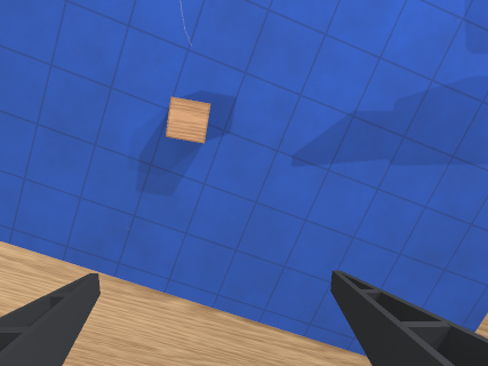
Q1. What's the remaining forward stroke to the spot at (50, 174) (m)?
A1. About 0.139m along the axis.

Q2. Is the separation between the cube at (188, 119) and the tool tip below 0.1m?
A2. Nope

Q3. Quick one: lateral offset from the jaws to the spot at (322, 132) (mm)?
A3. 91mm to the right or so.

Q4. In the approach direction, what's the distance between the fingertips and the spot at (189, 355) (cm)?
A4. About 14.5cm.

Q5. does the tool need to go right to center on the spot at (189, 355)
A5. Nope

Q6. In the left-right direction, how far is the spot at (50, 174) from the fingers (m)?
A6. 0.139m to the left to line up with the spot at (50, 174).

